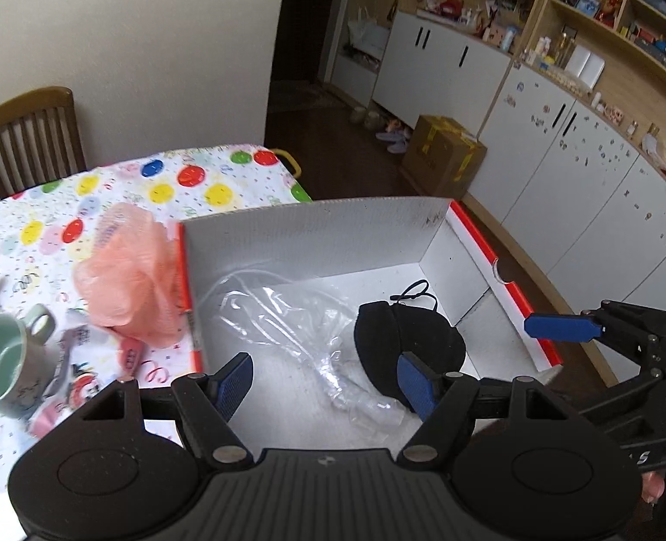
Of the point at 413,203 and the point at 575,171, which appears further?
the point at 575,171

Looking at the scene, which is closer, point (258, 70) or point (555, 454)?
point (555, 454)

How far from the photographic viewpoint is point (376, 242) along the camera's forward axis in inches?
13.33

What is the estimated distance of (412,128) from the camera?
2.087 meters

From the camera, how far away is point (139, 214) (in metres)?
0.246

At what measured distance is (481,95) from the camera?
57.41 inches

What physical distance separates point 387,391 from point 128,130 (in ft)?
3.794

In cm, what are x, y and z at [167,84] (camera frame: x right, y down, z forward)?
(-55.2, -63.3, 85.8)

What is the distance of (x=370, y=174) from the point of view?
1.827 m

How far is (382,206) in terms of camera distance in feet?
0.984

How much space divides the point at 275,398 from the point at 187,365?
0.085 m

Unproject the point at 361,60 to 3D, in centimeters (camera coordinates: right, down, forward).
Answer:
(23.8, -168.6, 220.1)

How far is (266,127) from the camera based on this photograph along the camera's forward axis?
1.960 meters

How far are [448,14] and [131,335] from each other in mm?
2463

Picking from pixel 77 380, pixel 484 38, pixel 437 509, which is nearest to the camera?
pixel 437 509

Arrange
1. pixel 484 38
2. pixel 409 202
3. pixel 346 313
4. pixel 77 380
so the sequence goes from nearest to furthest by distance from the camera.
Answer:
1. pixel 77 380
2. pixel 409 202
3. pixel 346 313
4. pixel 484 38

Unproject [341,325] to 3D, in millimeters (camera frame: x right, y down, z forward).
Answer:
(8, 54, 320)

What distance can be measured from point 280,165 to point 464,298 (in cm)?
32.7

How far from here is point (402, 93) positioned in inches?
76.79

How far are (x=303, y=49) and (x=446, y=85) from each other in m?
1.415

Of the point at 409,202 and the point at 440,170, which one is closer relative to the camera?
the point at 409,202

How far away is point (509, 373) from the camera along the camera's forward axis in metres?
0.269

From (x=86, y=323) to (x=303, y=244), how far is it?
0.211m
